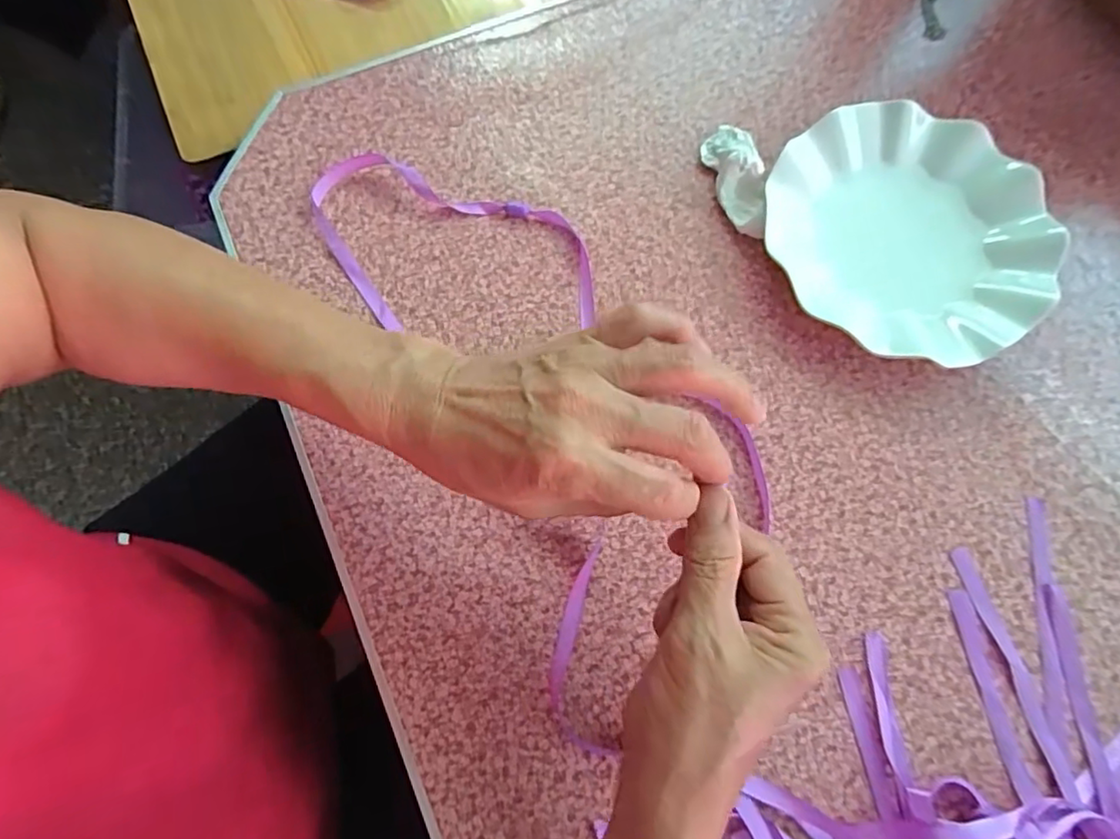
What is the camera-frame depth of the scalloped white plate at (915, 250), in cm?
38.9
